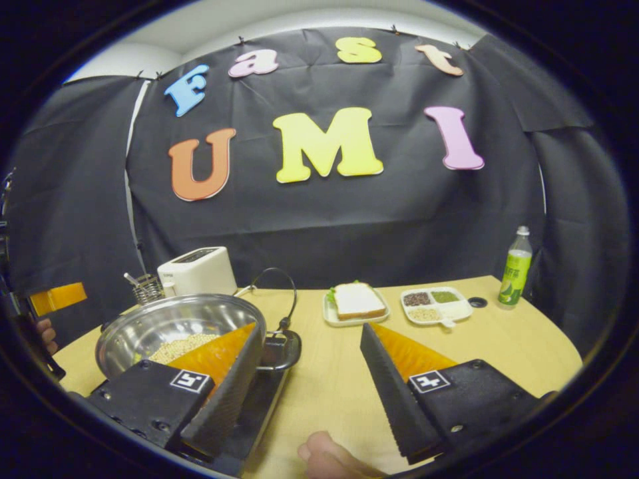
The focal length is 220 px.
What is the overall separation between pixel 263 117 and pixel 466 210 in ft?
2.72

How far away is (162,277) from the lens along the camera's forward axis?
0.39 meters

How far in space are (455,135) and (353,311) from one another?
752 mm

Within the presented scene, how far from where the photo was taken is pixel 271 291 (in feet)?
2.00

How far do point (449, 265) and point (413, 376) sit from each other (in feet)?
2.47

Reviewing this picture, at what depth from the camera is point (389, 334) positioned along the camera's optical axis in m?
0.12

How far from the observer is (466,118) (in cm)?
54.1

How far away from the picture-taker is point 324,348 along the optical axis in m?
0.35

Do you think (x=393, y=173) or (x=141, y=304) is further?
(x=393, y=173)

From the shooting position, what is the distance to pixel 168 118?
22.62 inches

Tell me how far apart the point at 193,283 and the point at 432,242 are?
0.74 metres

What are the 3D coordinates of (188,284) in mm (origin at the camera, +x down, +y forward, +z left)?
(115, 412, 300)

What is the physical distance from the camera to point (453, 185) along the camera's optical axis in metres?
0.62

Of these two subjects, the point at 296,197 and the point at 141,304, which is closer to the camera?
the point at 141,304

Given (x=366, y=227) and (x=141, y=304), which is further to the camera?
(x=366, y=227)

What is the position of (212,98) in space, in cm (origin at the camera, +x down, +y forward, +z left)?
(-65.5, 60.2, 42.2)

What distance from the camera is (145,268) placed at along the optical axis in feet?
2.04
